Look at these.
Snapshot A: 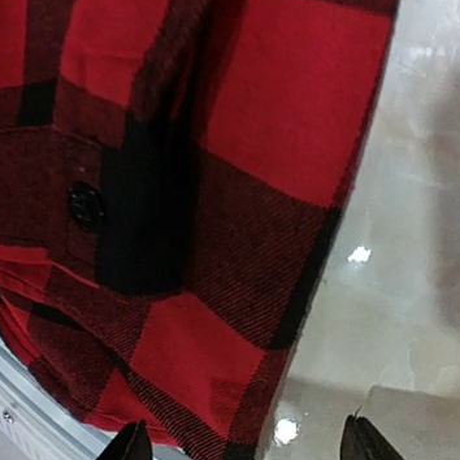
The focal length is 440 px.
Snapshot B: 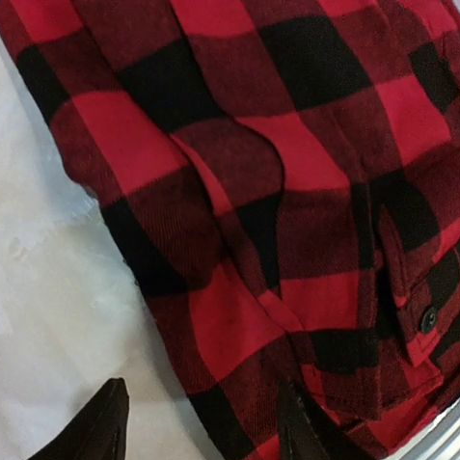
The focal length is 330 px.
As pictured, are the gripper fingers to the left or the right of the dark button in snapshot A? Right
